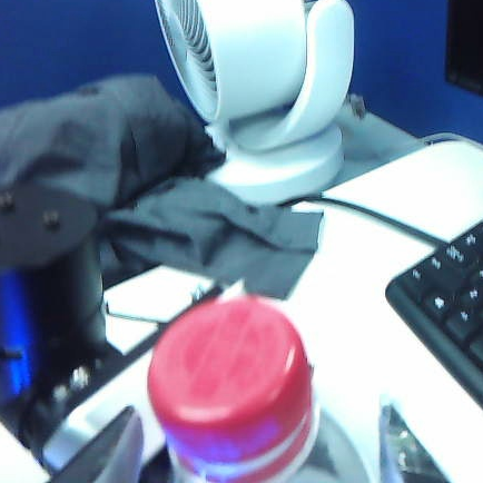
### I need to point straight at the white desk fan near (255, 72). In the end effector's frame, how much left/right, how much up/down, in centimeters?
left 5.0, then down 5.8

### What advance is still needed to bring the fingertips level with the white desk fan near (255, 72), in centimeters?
42.8

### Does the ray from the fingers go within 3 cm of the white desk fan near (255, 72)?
no

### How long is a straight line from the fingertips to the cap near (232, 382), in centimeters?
1.5

